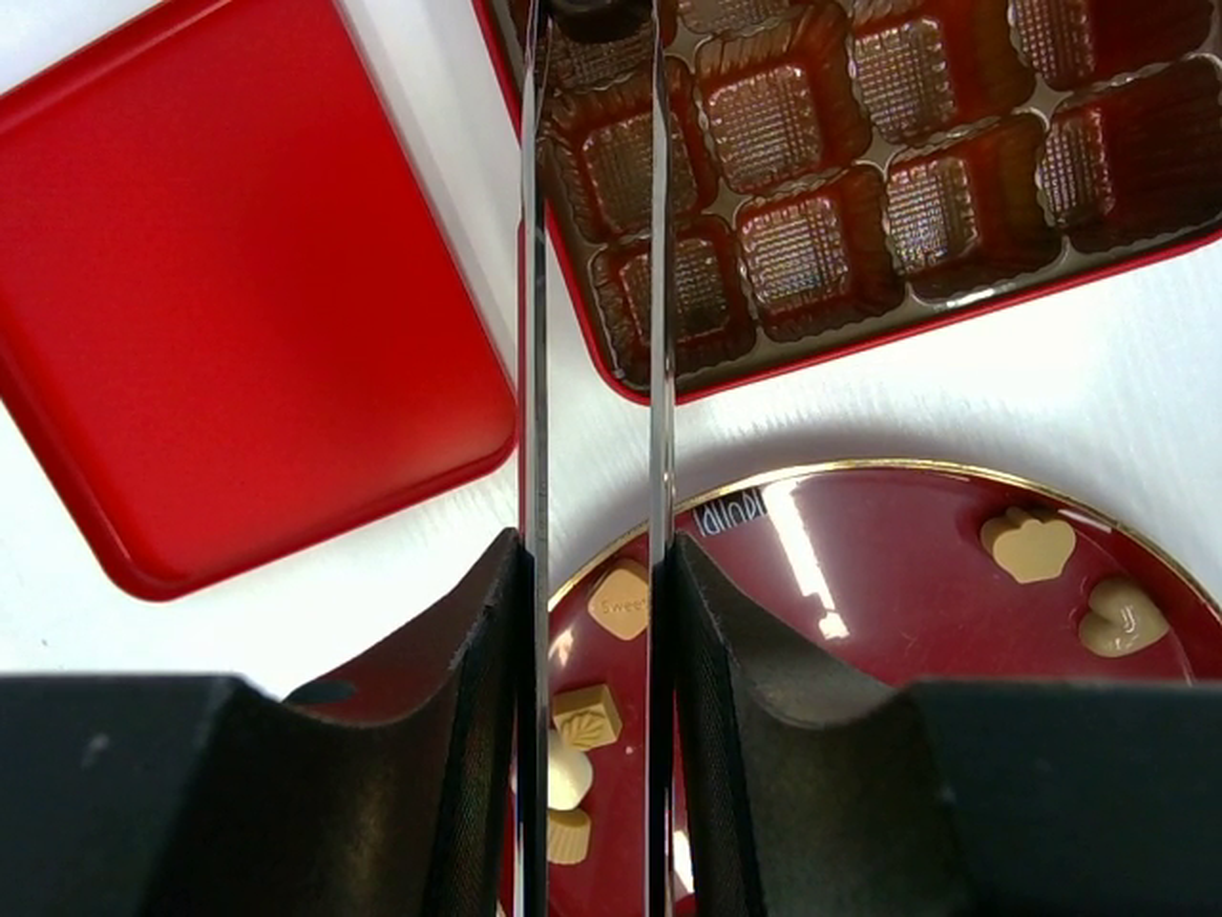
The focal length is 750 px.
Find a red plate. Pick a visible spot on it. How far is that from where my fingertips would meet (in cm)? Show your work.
Where the fingertips would meet: pixel (596, 554), depth ≈ 14.9 cm
Red plate: pixel (249, 362), depth ≈ 28.5 cm
Forward = object depth - fingertip depth = 28.5 - 14.9 = 13.6 cm
Right of the fingertips ≈ -13.6 cm
Down from the fingertips ≈ -5.7 cm
Total distance = sqrt(forward^2 + right^2 + down^2) = sqrt(13.6^2 + (-13.6)^2 + (-5.7)^2) = 20.1 cm
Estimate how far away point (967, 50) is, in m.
0.22
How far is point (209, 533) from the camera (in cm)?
30.6
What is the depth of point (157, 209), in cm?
27.3
